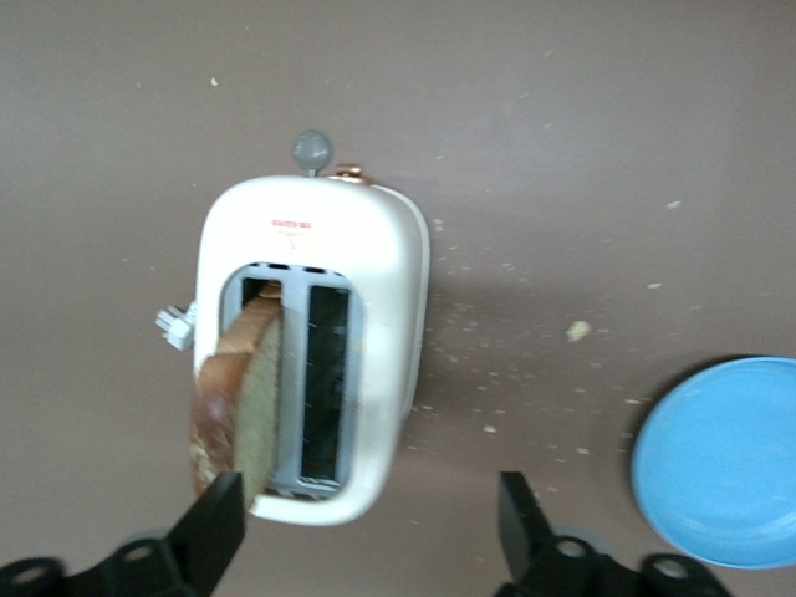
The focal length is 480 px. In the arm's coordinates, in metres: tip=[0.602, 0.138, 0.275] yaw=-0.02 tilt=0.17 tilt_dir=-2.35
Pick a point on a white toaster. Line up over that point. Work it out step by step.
White toaster: at (373, 261)
Going straight down, the gripper lands at: (412, 352)
Offset right in the picture: about -0.019 m
Offset up in the picture: about 0.062 m
Picture right, in the arm's axes = (cos(yaw), sin(yaw)) = (cos(-0.02), sin(-0.02)) = (1.000, -0.020)
Picture up, in the arm's axes = (-sin(yaw), cos(yaw)) = (0.020, 1.000)
Move = offset right * picture right + offset up * picture up = -0.019 * (1.000, -0.020) + 0.062 * (0.020, 1.000) = (-0.018, 0.062) m
Goal = tip + move = (0.602, 0.138) + (-0.018, 0.062) = (0.584, 0.200) m
Length of the move = sqrt((-0.018)^2 + 0.062^2) = 0.065 m
Lined up before moving (within 0.02 m)? 0.065 >= 0.02, so no
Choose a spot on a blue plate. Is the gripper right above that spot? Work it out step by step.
Blue plate: at (728, 460)
Going straight down, the gripper lands at: (412, 352)
Offset right in the picture: about 0.273 m
Offset up in the picture: about -0.140 m
Picture right, in the arm's axes = (cos(yaw), sin(yaw)) = (cos(-0.02), sin(-0.02)) = (1.000, -0.020)
Picture up, in the arm's axes = (-sin(yaw), cos(yaw)) = (0.020, 1.000)
Move = offset right * picture right + offset up * picture up = 0.273 * (1.000, -0.020) + (-0.140) * (0.020, 1.000) = (0.270, -0.145) m
Goal = tip + move = (0.602, 0.138) + (0.270, -0.145) = (0.872, -0.007) m
Length of the move = sqrt(0.270^2 + (-0.145)^2) = 0.306 m
Lined up (within 0.02 m)? 0.306 >= 0.02, so no
